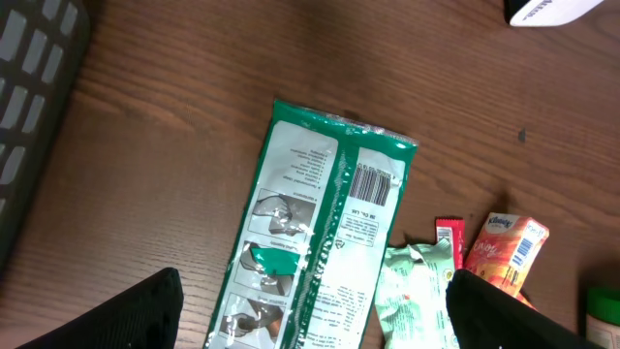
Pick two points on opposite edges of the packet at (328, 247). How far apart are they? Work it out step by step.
Physical size ≈ 13.3 cm
Edges: (241, 223), (382, 263)
Apparent size = √((382 - 241)² + (263 - 223)²) = 147 px
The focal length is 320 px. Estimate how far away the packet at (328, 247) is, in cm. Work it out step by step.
Depth = focal length × physical size / apparent size = 320 × 13.3 / 147 = 29.0 cm
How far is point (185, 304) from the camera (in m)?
0.274
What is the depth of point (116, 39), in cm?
27.1
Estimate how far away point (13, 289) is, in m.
0.249
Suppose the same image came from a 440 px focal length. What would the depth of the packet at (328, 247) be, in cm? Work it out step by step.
Depth = focal length × physical size / apparent size = 440 × 13.3 / 147 = 39.8 cm
